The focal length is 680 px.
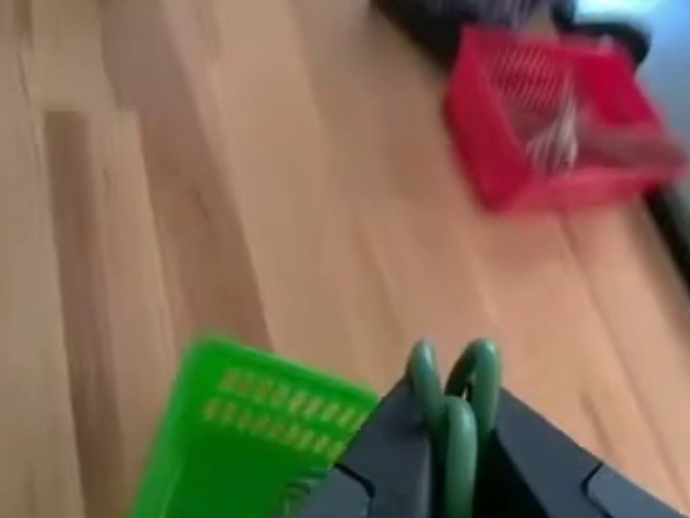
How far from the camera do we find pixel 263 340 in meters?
0.322

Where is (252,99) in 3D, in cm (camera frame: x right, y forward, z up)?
(-5.2, 39.7, 9.1)

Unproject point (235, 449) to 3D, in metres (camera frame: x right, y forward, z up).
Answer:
(-0.045, 0.285, -0.080)

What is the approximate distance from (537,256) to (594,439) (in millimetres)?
120

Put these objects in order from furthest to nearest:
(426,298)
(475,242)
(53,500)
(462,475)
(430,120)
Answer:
(430,120) > (475,242) > (426,298) > (53,500) > (462,475)

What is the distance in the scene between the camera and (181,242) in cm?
33.1

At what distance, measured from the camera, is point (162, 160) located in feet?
1.151

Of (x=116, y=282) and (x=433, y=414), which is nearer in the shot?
(x=433, y=414)

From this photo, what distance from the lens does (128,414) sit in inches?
11.02

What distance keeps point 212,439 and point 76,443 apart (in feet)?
0.171

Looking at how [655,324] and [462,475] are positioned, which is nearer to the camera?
[462,475]

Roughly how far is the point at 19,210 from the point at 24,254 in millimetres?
22

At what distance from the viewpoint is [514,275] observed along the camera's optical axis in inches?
16.29

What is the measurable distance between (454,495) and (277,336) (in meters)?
0.252

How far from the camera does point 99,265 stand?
307 mm

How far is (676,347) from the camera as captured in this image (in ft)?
1.457

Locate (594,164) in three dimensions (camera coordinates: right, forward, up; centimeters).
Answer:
(15.4, 41.2, 5.8)

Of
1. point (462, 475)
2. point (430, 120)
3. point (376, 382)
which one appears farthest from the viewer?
point (430, 120)

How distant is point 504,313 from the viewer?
39.4cm

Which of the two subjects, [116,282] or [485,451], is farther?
[116,282]

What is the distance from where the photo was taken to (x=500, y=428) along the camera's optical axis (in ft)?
0.271

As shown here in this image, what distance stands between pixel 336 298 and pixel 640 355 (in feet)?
0.698

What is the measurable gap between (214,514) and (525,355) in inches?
7.85
